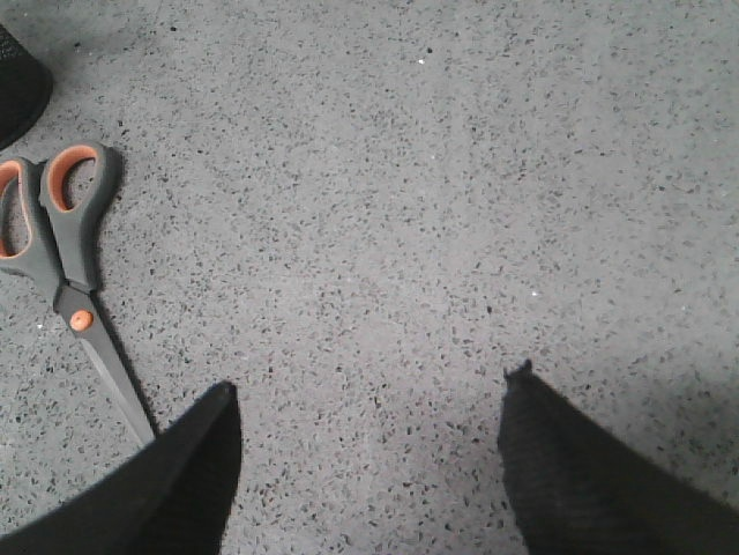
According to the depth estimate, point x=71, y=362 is 10.6 inches from the camera.
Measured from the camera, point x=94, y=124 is 13.5 inches away.
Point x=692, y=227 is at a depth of 9.2 inches.
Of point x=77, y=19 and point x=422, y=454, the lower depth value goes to point x=422, y=454.
